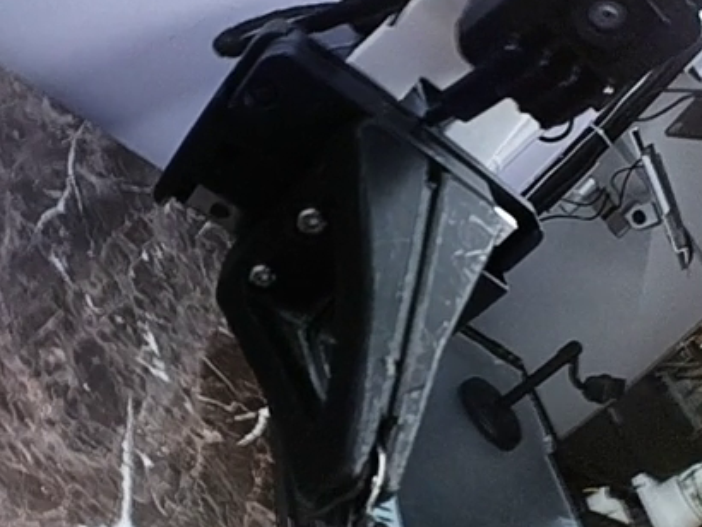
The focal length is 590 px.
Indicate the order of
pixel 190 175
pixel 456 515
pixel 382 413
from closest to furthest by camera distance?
pixel 382 413 < pixel 190 175 < pixel 456 515

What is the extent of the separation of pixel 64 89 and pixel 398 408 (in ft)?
2.112

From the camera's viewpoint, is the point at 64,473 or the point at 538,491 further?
the point at 538,491

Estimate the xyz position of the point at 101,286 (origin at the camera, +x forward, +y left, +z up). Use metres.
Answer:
(0.416, 0.187, -0.019)

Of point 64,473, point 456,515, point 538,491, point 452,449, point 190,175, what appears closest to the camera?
point 190,175

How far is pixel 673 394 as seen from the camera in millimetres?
6024

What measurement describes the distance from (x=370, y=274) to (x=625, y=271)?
1.221 metres

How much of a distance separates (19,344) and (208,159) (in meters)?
0.249

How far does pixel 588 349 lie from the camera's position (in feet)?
4.265

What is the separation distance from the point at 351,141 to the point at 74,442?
27.5cm

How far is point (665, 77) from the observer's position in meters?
0.694

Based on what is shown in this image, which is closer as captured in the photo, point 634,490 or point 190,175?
point 190,175

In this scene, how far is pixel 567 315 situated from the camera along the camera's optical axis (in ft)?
3.951

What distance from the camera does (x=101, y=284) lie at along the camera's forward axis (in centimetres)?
41.6

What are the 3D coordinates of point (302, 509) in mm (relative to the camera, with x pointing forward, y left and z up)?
(98, 8, -44)

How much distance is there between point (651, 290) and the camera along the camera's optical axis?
123.7 centimetres

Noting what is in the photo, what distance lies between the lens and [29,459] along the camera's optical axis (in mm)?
276

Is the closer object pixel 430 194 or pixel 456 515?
pixel 430 194

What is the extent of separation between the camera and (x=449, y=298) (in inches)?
4.81

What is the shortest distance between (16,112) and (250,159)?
1.458 ft

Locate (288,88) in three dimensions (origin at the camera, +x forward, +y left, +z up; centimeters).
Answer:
(13.0, 1.4, 4.0)

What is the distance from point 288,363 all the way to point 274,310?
0.068ft

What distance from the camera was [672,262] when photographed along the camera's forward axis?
1.201 m
